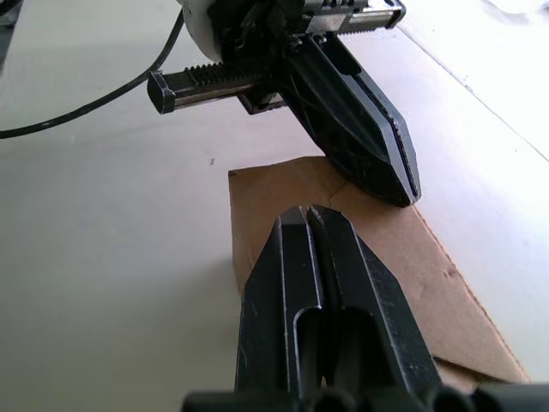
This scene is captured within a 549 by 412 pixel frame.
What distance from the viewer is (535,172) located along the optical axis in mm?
222

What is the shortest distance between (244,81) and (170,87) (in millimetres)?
28

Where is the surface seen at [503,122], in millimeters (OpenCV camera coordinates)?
(182, -68, 256)

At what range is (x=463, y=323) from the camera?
0.294ft

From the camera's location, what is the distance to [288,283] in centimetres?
6.3

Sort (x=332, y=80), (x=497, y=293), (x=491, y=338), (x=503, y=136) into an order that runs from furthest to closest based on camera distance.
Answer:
(x=503, y=136)
(x=497, y=293)
(x=332, y=80)
(x=491, y=338)

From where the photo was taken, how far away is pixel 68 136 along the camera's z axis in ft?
0.741

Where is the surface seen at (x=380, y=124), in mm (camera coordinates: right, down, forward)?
(39, -30, 118)

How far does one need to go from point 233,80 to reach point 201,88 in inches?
0.50

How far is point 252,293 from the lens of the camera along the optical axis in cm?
6.3

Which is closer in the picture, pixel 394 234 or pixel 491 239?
pixel 394 234

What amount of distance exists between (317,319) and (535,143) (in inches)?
10.59

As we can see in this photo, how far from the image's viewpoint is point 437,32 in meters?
0.338

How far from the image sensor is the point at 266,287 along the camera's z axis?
64 mm

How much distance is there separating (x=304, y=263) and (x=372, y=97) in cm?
8.7

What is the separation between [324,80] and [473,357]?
3.90 inches

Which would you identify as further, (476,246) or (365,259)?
(476,246)

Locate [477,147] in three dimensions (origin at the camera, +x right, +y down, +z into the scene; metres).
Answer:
(0.149, -0.045, 0.238)

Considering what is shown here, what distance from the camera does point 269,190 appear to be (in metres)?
0.127

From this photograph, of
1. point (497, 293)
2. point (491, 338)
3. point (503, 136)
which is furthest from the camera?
point (503, 136)

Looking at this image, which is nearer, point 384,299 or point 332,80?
point 384,299

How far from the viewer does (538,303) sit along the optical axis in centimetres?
16.5

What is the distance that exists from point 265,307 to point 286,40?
10.2 centimetres
